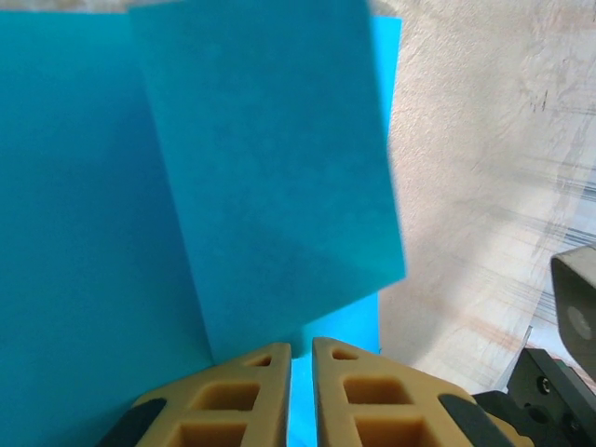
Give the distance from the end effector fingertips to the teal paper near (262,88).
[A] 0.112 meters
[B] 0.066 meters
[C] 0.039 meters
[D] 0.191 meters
B
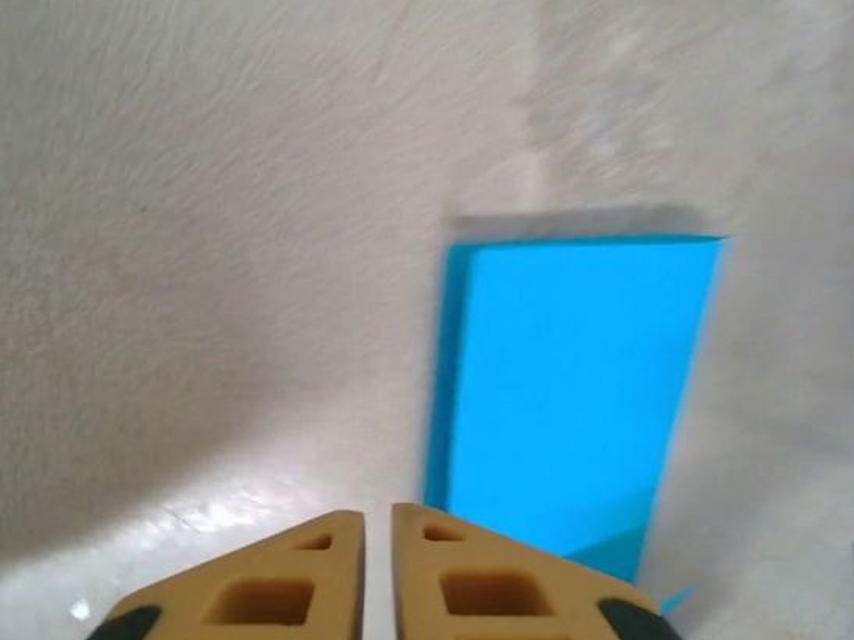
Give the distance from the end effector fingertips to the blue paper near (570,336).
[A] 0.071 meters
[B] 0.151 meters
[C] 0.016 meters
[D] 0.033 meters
A
